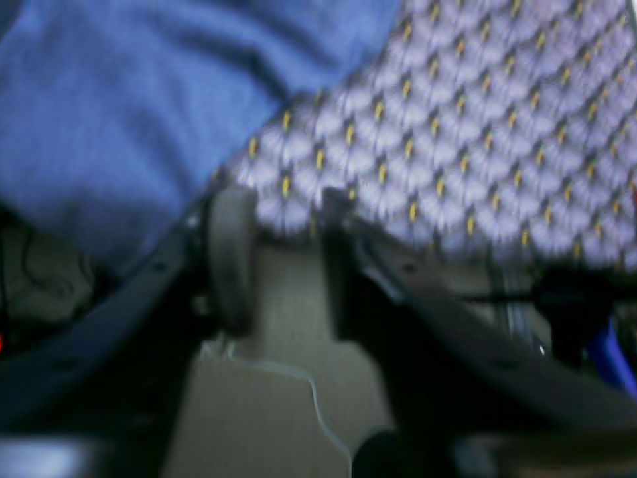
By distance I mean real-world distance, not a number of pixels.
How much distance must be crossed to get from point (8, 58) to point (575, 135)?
356 mm

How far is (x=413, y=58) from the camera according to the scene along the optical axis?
0.25 meters

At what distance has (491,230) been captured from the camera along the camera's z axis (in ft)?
0.78

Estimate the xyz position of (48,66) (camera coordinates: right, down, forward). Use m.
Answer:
(-0.137, -0.088, 0.172)

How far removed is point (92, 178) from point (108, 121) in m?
0.03

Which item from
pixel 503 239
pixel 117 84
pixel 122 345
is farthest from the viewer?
pixel 503 239

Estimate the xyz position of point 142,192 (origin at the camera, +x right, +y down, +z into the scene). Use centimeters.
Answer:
(-8.9, -2.4, 17.7)

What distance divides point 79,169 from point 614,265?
338 mm

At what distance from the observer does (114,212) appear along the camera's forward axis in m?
0.17

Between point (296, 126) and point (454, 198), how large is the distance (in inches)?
4.25

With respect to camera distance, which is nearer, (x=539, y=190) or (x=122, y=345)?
(x=122, y=345)

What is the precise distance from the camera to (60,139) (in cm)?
16.9

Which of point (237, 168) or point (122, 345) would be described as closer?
point (122, 345)

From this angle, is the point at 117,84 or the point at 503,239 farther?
the point at 503,239

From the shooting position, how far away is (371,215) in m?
0.21

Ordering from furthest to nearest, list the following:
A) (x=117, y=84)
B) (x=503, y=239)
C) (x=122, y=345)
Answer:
(x=503, y=239)
(x=117, y=84)
(x=122, y=345)

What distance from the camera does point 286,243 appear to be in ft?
0.67

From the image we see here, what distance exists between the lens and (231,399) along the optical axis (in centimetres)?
70.5

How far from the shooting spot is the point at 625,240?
0.27 m

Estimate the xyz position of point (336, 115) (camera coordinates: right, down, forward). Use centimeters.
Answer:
(1.0, -7.4, 22.1)

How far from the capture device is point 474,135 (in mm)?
250

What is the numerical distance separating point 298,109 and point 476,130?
122 millimetres

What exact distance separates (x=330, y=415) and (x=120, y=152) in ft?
2.38
